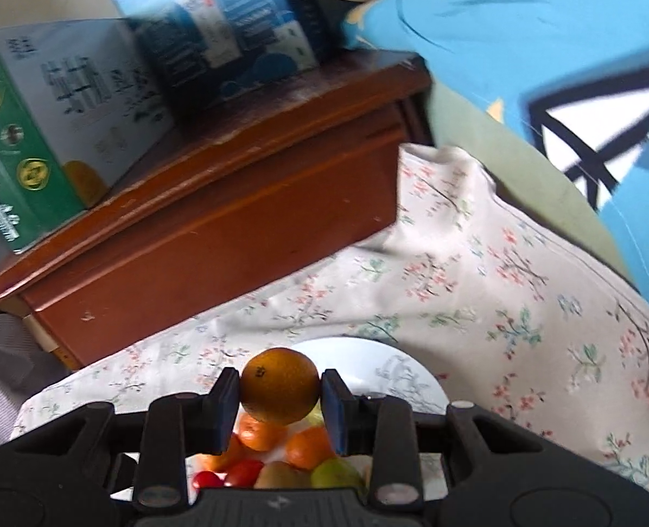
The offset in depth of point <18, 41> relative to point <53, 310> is -12 cm.
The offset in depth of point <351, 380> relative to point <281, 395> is 15 cm.
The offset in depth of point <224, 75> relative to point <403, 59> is 20 cm.
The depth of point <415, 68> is 30 cm.
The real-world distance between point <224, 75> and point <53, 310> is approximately 37 cm.
